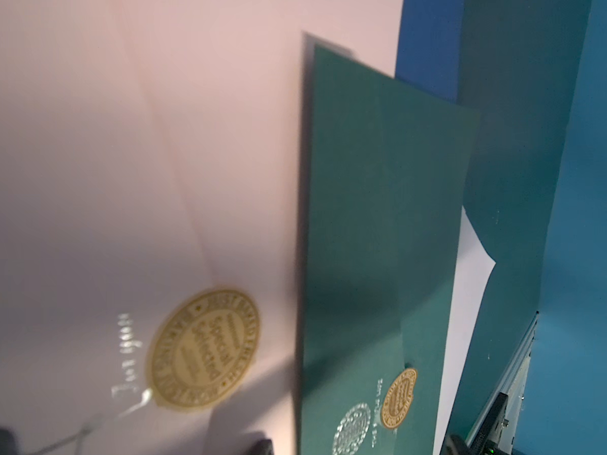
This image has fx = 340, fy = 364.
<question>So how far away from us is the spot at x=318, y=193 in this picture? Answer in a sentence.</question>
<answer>It's 3.5 inches away.</answer>
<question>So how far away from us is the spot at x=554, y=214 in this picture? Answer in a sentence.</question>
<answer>It's 16.8 inches away.</answer>
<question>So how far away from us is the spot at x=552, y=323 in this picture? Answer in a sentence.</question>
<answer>It's 18.4 inches away.</answer>
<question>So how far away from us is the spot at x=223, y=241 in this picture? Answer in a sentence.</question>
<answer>It's 2.9 inches away.</answer>
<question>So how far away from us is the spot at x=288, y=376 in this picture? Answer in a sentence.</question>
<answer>It's 3.7 inches away.</answer>
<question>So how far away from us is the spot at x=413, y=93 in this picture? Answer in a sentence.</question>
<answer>It's 4.3 inches away.</answer>
